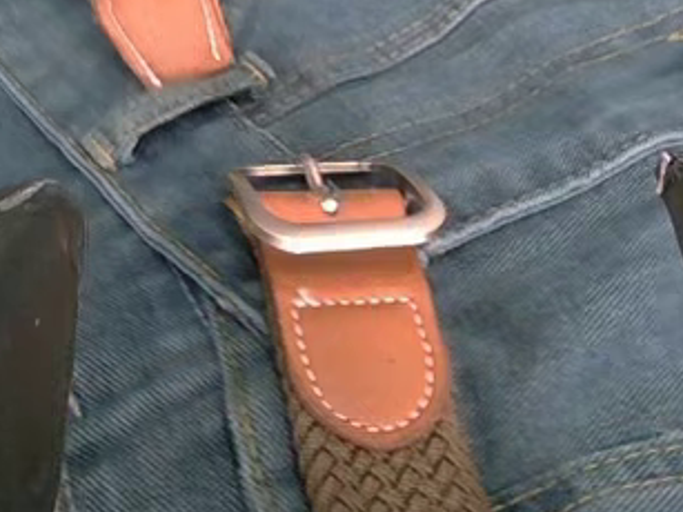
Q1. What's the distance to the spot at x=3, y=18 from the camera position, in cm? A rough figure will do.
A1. 22 cm

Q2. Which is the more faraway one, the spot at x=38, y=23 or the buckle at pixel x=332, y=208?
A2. the spot at x=38, y=23

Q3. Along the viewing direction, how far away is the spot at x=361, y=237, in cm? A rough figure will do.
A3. 17 cm

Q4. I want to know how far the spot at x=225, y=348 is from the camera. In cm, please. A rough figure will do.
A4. 18 cm

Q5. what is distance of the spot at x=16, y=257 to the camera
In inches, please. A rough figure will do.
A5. 3 in

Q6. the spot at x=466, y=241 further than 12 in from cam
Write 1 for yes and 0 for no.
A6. 0

